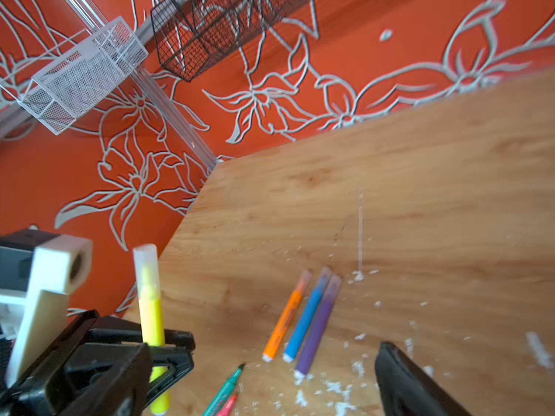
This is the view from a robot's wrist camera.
Q: lateral/vertical alignment correction for the green pen at (x=229, y=384)
Report lengths in cm. Just the number. Use signs: + is left and up.
A: [4.6, -26.8]
Q: sideways move needed to align with the purple pen at (x=322, y=314) (cm)? Just the number. Count left as positive.
A: -8.2
Q: From where this photo was taken, how far away is the yellow pen at (x=145, y=252) (cm)? Just the number.
A: 18.0
Q: Side offset from my fingertips to the orange pen at (x=283, y=323) (cm)? Just the number. Positive means left.
A: -3.1
Q: Please say if the yellow pen at (x=145, y=252) is on the left or right of the tool.
A: left
Q: What's the depth to the purple pen at (x=322, y=314) (cm)? Just the number.
A: 33.5
